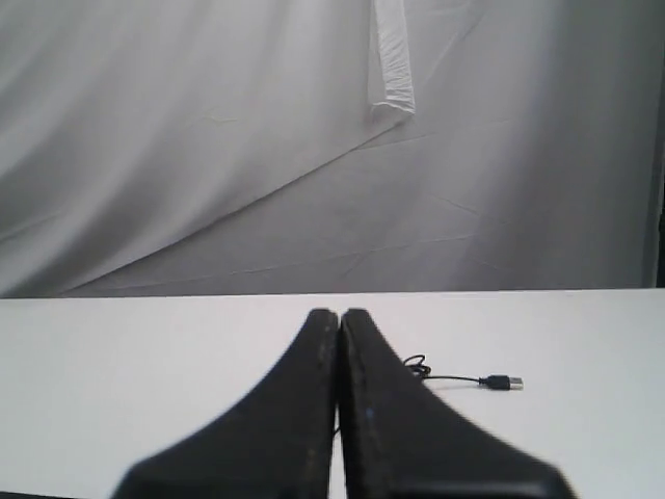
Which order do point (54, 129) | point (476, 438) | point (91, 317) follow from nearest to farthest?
point (476, 438), point (91, 317), point (54, 129)

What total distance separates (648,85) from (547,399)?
31.30 inches

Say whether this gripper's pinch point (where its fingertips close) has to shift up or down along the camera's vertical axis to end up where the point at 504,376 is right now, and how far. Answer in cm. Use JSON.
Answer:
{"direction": "down", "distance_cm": 11.8}

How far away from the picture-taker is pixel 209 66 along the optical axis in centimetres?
110.0

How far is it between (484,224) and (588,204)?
21.6 centimetres

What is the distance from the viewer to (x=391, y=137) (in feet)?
3.69

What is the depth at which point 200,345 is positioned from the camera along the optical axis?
2.173 feet

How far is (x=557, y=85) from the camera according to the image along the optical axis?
3.410 ft

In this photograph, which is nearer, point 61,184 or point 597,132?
point 597,132

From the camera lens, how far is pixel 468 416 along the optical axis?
1.606 ft

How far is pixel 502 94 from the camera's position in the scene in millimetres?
1060

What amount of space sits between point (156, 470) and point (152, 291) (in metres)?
1.36

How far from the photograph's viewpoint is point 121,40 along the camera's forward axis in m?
1.10

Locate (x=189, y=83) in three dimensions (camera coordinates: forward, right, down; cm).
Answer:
(111.6, -30.8, -31.6)

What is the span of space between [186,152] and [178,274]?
32.8 centimetres

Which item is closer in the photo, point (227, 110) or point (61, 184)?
point (227, 110)

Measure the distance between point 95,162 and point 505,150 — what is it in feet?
3.04

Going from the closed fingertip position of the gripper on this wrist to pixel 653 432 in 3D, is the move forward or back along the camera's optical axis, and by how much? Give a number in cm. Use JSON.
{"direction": "forward", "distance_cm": 32.5}

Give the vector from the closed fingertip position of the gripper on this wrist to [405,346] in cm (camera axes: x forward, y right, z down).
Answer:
(49.8, 8.8, 10.8)

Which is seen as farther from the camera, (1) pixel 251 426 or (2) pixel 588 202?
(2) pixel 588 202

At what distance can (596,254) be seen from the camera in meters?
1.14

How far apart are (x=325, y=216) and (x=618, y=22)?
2.314ft

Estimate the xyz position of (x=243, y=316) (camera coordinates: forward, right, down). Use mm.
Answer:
(732, -126, 125)

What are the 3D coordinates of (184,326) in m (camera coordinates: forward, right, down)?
(0.717, -0.205, 0.136)

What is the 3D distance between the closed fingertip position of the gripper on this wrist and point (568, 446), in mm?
407

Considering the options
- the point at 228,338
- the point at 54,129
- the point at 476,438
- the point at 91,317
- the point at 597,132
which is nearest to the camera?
the point at 476,438

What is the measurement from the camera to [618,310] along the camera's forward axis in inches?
25.71
